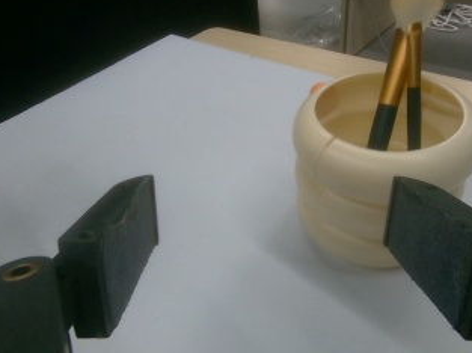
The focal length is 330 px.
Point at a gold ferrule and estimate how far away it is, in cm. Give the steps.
Position in the image: (397, 62)
Edge pixels: (388, 105), (405, 36)
Size in the image = sqrt((405 - 388)**2 + (105 - 36)**2) = 71 px
True size ~ 4.0 cm
Depth = focal length * true size / size in the image = 330 * 4.0 / 71 = 18.6 cm
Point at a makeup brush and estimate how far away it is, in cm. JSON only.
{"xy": [419, 8], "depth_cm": 17.9}
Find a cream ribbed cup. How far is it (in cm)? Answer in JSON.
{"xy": [344, 171], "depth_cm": 16.8}
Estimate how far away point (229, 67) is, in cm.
46.0
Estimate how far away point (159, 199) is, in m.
0.298
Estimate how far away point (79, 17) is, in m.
0.824
